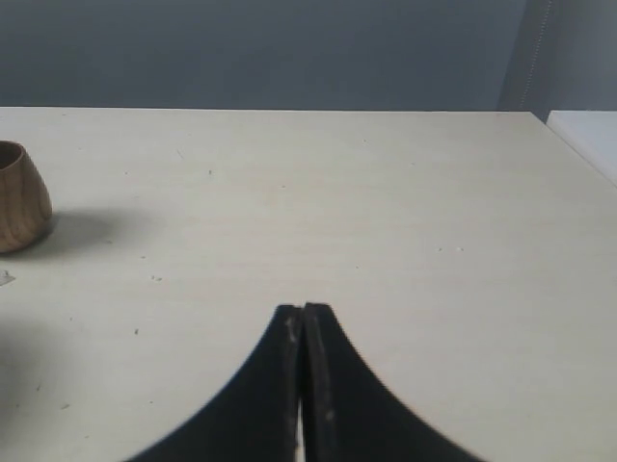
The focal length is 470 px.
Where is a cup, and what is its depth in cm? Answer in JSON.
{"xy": [24, 196], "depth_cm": 38.1}
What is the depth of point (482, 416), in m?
0.292
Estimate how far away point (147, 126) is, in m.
0.618
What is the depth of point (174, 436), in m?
0.064
